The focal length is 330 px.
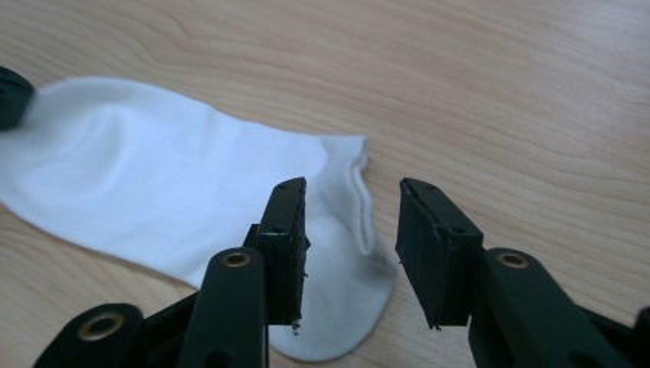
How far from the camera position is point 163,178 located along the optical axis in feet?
0.463

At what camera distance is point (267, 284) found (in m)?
0.071

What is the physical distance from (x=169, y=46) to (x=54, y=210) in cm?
10.9

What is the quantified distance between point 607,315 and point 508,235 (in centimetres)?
4.1

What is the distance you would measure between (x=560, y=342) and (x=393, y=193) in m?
0.099

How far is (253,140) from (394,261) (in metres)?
0.081

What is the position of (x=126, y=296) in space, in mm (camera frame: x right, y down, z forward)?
(-74, 42, 124)

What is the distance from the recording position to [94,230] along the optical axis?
135 mm

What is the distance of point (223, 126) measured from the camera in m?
0.158

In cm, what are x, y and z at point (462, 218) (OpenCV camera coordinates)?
(3.1, 0.8, 7.5)

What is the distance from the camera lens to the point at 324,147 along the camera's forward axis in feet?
0.489

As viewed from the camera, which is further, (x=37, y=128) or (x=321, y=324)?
(x=37, y=128)

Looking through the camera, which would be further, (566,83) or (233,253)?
(566,83)

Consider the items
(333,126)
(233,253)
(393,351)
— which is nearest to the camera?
(233,253)

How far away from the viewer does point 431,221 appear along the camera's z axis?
7.6cm

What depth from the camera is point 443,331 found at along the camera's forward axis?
4.62 inches

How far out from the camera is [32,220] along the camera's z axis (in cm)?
13.7
